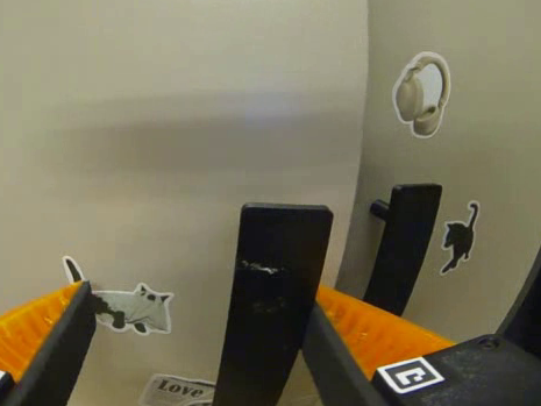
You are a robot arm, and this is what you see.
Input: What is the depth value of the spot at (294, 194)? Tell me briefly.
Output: Maybe 5.3 inches.
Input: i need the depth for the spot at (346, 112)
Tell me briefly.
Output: Roughly 5.1 inches from the viewpoint.
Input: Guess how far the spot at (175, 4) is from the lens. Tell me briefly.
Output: 4.2 inches or so.
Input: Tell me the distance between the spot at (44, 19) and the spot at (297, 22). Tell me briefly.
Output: Close to 3.7 inches.
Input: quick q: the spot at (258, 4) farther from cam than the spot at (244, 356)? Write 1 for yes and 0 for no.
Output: 0
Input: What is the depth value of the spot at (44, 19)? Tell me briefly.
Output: About 3.9 inches from the camera.
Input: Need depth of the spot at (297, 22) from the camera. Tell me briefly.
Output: Its depth is about 4.6 inches.
